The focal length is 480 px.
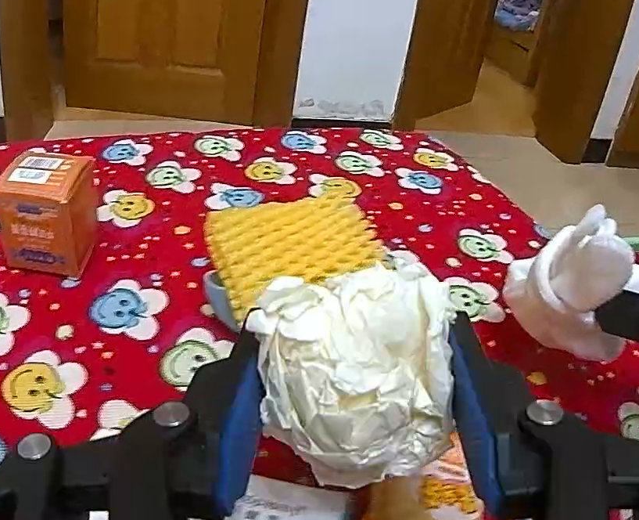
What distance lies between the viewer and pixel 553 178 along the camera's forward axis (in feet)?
5.753

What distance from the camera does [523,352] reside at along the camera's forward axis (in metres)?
0.228

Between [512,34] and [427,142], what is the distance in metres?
3.231

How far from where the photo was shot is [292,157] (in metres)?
0.369

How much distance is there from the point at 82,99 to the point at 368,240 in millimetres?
1806

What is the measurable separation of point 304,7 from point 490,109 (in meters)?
1.380

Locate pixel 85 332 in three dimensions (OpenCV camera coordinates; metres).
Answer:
(-0.109, 0.036, 0.204)

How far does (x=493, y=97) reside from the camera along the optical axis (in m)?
2.486

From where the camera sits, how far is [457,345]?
99 millimetres

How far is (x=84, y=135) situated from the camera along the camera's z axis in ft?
4.954

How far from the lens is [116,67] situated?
1.572m

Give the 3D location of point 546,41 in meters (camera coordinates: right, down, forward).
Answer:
(1.466, -1.391, 2.636)

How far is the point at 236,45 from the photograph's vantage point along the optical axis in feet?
5.021

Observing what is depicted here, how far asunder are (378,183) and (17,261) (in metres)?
0.253

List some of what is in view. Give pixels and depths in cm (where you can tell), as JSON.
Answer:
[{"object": "orange carton", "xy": [44, 214], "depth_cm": 20.5}, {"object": "white wad", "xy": [572, 280], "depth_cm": 16.6}, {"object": "orange snack packet", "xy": [432, 515], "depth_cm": 13.4}, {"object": "crumpled cream paper ball", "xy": [357, 374], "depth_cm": 8.8}, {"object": "yellow foam net", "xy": [295, 241]}]

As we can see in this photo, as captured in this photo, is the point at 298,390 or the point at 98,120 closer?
the point at 298,390

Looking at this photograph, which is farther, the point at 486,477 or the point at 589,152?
the point at 589,152

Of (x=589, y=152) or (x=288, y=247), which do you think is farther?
(x=589, y=152)
